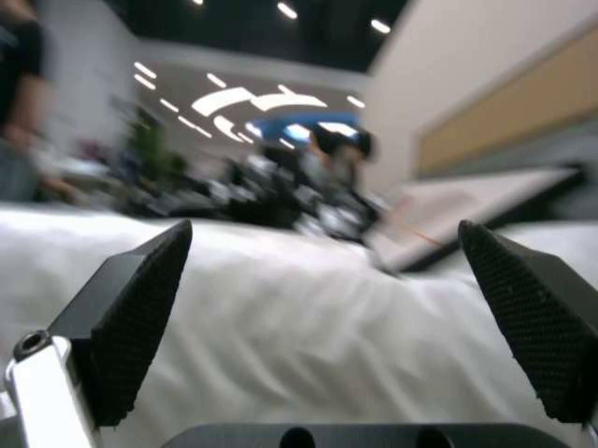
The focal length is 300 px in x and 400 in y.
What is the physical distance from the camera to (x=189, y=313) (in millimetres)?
371

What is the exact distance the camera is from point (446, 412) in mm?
314

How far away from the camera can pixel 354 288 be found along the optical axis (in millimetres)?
363

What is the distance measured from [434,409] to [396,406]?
0.039 m

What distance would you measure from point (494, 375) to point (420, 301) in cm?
8.9

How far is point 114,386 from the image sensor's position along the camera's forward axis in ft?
0.244

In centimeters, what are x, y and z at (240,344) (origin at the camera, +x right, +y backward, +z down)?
(-7.0, -35.7, 10.5)

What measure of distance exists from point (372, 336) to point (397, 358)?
0.030 meters

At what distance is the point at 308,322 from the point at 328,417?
0.081m

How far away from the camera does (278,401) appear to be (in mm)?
341

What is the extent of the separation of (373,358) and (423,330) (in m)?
0.060

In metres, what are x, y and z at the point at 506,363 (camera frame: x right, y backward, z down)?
(0.216, -0.311, 0.108)

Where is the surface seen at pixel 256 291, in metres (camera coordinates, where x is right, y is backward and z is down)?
(-0.053, -0.373, 0.061)

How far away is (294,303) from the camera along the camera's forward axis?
36.3cm

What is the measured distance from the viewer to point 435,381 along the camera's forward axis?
0.318 meters

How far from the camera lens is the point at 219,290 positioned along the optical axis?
37.8 centimetres

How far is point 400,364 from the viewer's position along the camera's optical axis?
12.87 inches

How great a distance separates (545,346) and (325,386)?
28.4 centimetres
